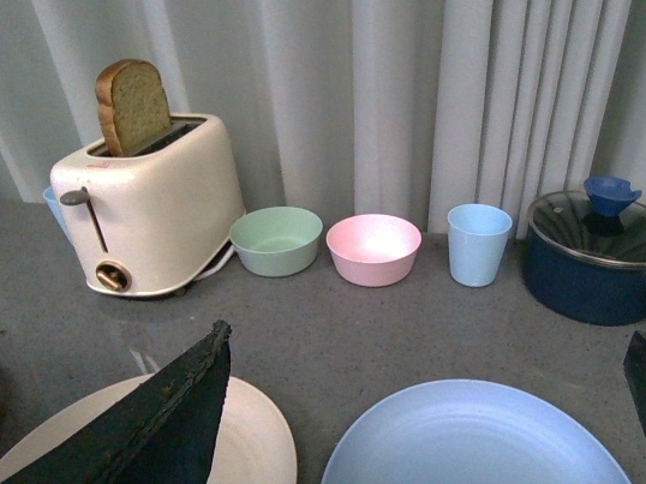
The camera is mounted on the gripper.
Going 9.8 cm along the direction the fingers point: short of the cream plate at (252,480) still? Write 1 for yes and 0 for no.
1
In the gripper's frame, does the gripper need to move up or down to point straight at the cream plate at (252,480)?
Move the gripper down.
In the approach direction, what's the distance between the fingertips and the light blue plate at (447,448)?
17.3 cm.
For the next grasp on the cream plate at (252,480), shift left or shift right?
Left, no doubt.
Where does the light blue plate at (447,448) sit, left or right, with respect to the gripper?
I'd say right.
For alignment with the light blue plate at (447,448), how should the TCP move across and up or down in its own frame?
You'd move 4.2 cm right and 27.2 cm down.
